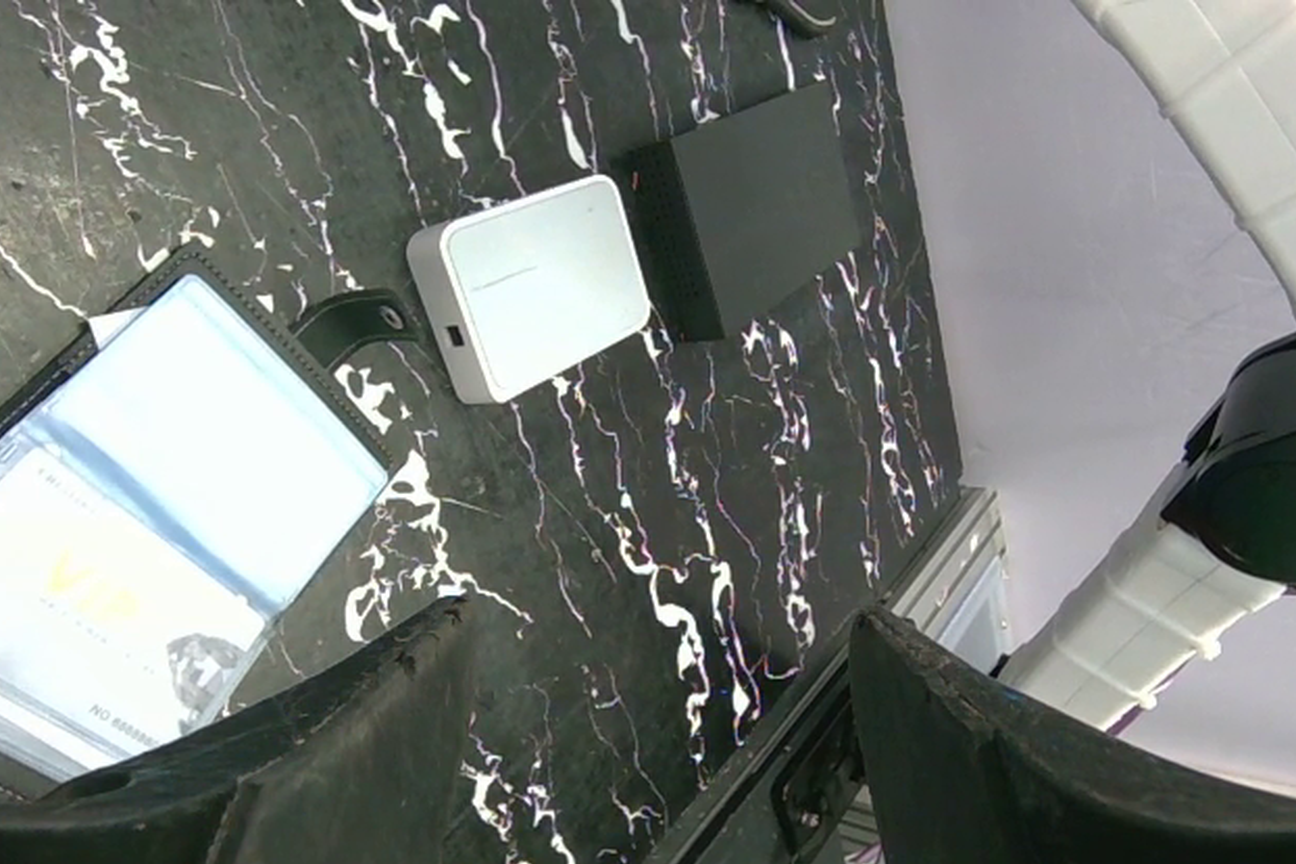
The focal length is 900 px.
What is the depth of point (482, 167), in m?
0.370
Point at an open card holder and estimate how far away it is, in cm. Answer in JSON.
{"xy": [344, 323], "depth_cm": 32.4}
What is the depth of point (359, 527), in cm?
33.4
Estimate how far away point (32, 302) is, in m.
0.251
